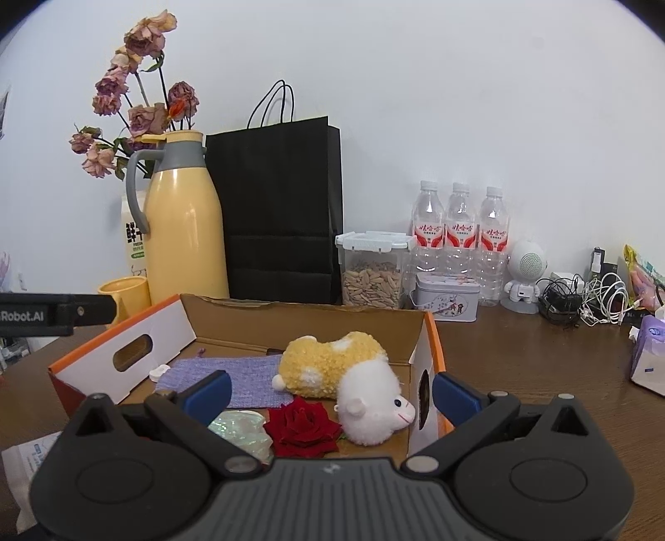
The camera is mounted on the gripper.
Which object has the greater depth, the plush toy at (x=349, y=368) or the white cap at (x=426, y=184)? Return JSON. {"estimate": "white cap"}
check: width of the box at (x=451, y=297) < 10 centimeters? Return JSON. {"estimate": true}
What depth would a depth sensor at the camera report for the box at (x=451, y=297)? Give it in centimeters. Return JSON. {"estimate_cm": 47.1}
